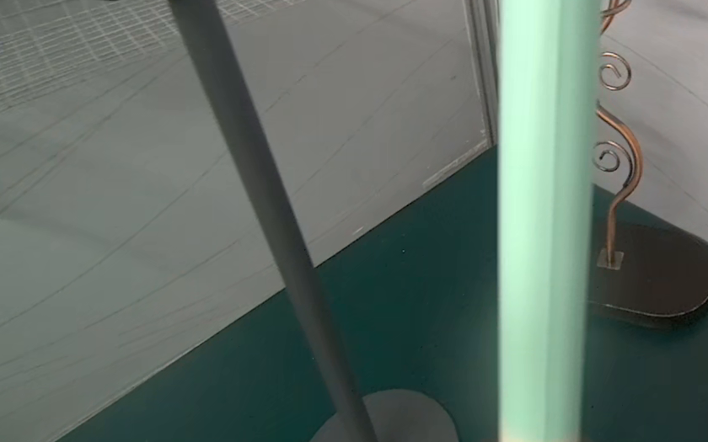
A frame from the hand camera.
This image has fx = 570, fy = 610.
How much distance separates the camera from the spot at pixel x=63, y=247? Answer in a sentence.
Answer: The camera is separated from the spot at pixel x=63, y=247 by 63.6 cm.
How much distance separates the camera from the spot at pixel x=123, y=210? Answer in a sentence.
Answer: The camera is separated from the spot at pixel x=123, y=210 by 64.5 cm.
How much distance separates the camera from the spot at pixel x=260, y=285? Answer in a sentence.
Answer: The camera is separated from the spot at pixel x=260, y=285 by 75.2 cm.
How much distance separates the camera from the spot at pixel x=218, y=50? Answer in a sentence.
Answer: The camera is separated from the spot at pixel x=218, y=50 by 29.1 cm.
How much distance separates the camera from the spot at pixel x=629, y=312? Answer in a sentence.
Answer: The camera is separated from the spot at pixel x=629, y=312 by 53.8 cm.
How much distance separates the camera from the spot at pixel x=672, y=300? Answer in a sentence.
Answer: The camera is separated from the spot at pixel x=672, y=300 by 52.7 cm.
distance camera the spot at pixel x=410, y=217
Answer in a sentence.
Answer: In this image, the depth of the spot at pixel x=410, y=217 is roughly 76.3 cm.
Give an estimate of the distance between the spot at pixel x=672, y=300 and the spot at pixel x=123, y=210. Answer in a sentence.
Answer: The estimated distance from the spot at pixel x=123, y=210 to the spot at pixel x=672, y=300 is 55.1 cm.
